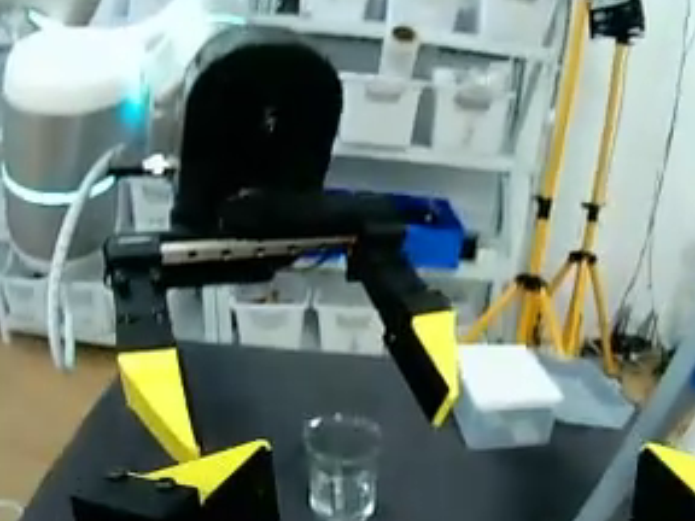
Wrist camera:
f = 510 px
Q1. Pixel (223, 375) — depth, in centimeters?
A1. Maybe 65.2 centimeters.

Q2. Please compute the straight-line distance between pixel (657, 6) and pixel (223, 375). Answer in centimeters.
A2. ~252.7 centimeters

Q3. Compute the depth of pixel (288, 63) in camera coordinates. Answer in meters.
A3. The depth is 0.187 meters.

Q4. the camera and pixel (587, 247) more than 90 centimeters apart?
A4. yes

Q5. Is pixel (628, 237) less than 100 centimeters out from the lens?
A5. no

